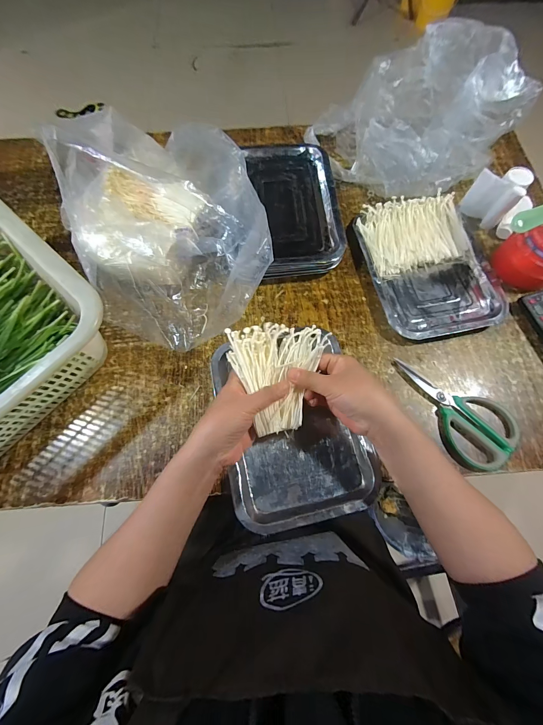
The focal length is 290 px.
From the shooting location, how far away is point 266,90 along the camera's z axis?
1.747m

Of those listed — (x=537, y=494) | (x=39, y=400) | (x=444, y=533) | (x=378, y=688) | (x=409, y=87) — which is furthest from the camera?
(x=537, y=494)

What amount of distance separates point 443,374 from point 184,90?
7.280 feet

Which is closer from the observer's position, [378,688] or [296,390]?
[378,688]

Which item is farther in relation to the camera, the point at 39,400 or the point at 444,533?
the point at 39,400

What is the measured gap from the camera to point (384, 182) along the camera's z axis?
510 mm

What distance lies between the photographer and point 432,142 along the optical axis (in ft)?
1.724

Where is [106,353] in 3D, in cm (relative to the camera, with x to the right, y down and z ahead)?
(-24.6, -1.3, 43.7)

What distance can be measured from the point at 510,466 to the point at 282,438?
297mm

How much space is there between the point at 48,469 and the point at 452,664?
1.569 feet

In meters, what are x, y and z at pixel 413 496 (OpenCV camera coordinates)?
(0.151, 0.142, 0.313)

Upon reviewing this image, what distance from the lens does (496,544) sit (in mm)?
283

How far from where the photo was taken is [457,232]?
1.594 feet

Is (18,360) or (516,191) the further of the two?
(516,191)

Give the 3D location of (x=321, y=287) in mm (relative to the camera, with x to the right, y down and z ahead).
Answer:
(81, -122, 480)

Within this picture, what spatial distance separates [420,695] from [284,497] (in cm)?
20.7

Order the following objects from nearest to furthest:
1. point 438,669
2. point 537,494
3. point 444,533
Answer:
1. point 438,669
2. point 444,533
3. point 537,494

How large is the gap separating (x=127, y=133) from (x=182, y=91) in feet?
6.505

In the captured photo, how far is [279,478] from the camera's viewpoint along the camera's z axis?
38.2 cm

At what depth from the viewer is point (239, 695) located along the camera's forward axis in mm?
183

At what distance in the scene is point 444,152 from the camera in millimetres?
525

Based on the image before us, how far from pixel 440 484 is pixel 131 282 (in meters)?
0.432

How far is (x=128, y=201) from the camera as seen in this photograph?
43.9 cm
